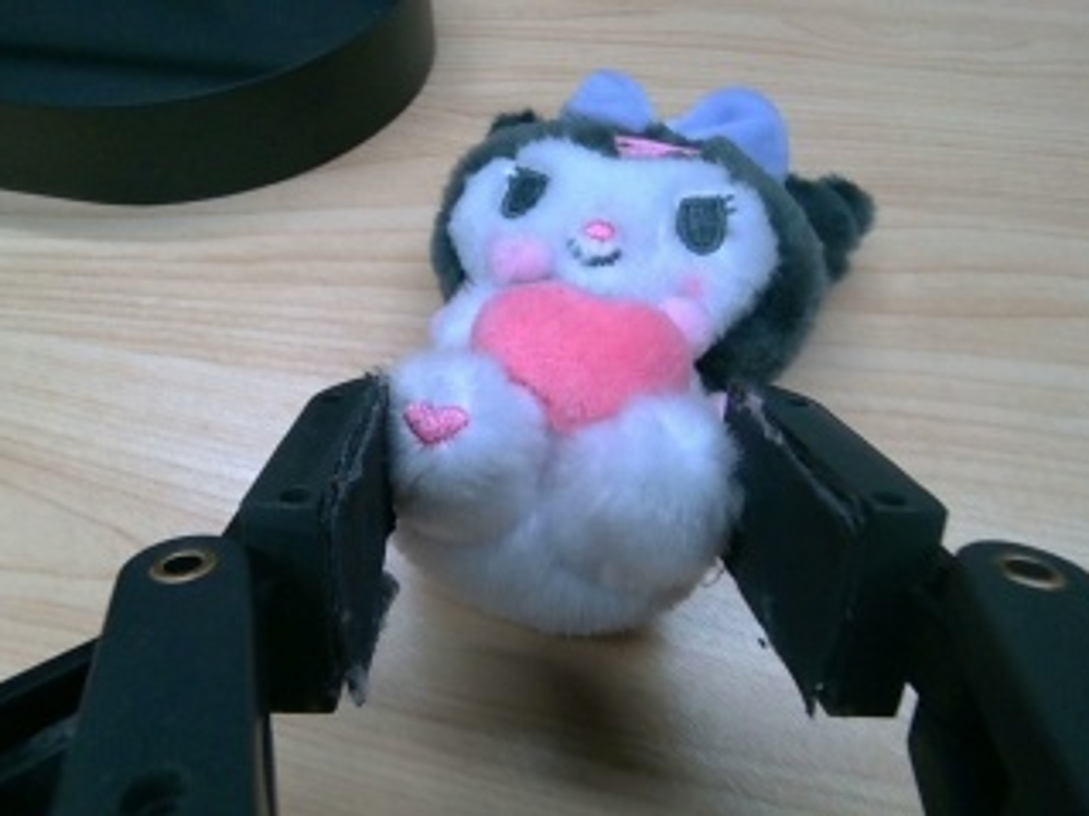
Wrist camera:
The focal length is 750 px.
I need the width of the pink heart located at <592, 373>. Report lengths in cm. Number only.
2.1
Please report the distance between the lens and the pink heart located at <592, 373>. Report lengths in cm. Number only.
9.1
